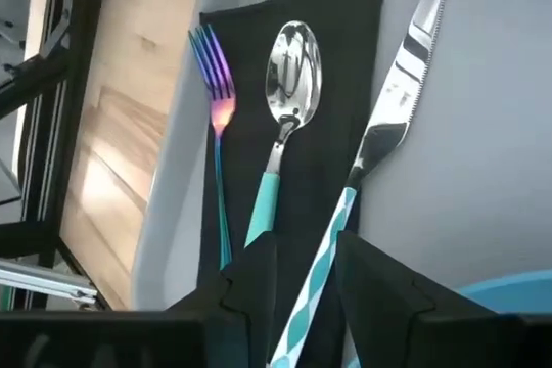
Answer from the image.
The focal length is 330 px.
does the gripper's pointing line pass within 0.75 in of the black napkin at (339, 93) No.
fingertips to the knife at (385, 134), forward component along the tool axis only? Roughly 7.7 cm ahead of the tips.
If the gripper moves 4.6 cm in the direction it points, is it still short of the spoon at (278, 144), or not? Yes.
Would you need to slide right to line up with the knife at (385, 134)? Yes.
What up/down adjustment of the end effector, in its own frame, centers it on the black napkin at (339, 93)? Move 3.9 cm up.
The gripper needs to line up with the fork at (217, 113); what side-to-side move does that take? 5.0 cm to the left, roughly.
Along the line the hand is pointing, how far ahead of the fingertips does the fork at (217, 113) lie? 13.7 cm forward.
